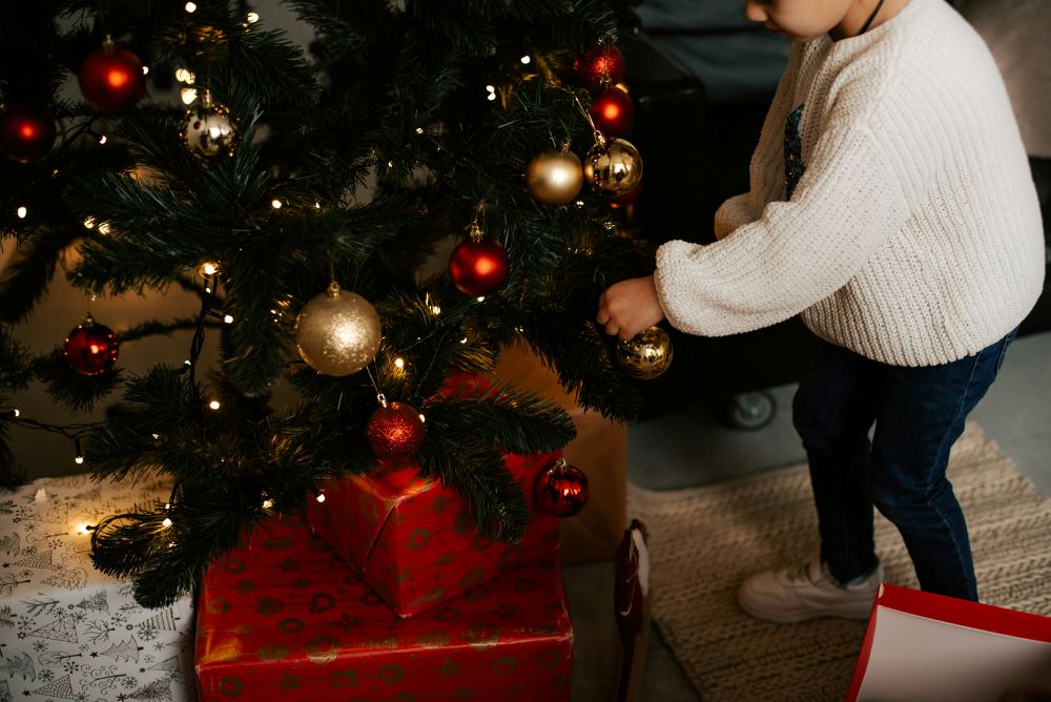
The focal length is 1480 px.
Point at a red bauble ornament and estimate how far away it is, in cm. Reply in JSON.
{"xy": [111, 79], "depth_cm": 137.0}
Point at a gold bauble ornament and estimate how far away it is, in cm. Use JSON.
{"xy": [337, 332], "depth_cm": 137.2}
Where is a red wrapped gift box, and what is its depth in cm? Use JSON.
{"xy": [425, 533], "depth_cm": 161.7}
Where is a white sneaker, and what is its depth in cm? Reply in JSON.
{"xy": [807, 594], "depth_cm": 188.1}
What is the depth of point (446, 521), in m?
1.63
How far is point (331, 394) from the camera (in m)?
1.56
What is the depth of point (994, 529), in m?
2.04
